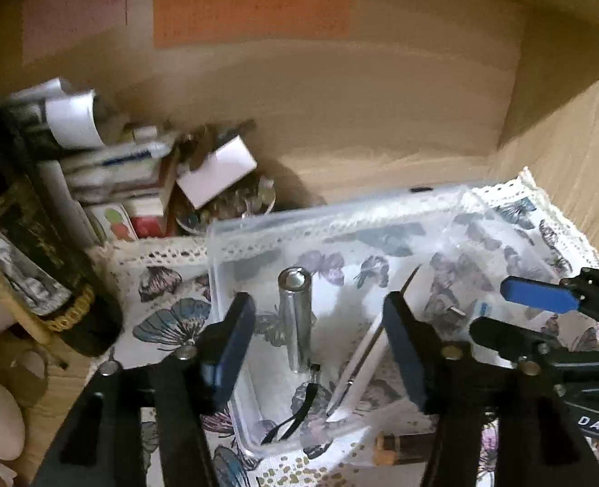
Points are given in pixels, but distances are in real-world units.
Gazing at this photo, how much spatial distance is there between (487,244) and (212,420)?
0.347 metres

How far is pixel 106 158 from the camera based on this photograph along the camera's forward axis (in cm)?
17.6

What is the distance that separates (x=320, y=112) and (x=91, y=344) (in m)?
0.339

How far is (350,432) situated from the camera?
0.155m

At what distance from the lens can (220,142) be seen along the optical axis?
9.37 inches

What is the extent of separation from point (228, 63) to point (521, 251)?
41.7 centimetres

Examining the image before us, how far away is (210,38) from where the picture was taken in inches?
8.48

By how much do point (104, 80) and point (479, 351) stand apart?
448 millimetres

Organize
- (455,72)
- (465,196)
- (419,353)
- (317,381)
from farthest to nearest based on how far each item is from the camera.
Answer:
(455,72) > (465,196) > (317,381) > (419,353)

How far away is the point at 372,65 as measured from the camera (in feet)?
0.899

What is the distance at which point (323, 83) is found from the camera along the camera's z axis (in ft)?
0.915

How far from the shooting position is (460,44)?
26.1 centimetres

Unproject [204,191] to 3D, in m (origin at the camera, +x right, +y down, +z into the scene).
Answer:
(-0.088, -0.047, 0.247)

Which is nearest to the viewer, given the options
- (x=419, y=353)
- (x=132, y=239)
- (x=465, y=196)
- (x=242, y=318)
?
(x=419, y=353)

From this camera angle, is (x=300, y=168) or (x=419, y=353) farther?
(x=300, y=168)

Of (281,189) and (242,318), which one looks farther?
(281,189)

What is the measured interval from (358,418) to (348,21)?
369 mm

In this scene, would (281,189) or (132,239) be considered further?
(281,189)

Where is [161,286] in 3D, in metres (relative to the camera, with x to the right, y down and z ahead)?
(-0.127, 0.040, 0.234)

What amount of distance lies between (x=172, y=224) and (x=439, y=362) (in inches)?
9.42

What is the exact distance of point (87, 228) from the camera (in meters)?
0.183

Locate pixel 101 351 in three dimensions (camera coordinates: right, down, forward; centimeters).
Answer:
(-17.6, 9.8, 18.9)

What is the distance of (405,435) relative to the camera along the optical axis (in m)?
0.149
